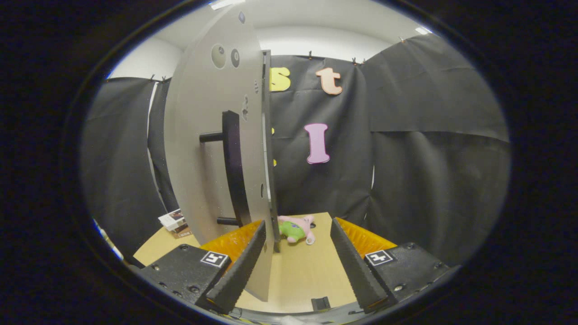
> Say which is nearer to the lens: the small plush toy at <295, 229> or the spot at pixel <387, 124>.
small plush toy at <295, 229>
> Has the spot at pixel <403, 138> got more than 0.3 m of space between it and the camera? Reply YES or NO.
YES
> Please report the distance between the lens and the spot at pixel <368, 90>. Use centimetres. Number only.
91.2
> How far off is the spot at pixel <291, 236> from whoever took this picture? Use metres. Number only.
0.603
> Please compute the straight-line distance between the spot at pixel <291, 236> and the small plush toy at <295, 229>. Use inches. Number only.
1.8
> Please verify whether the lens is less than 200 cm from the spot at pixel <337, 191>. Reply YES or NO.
YES
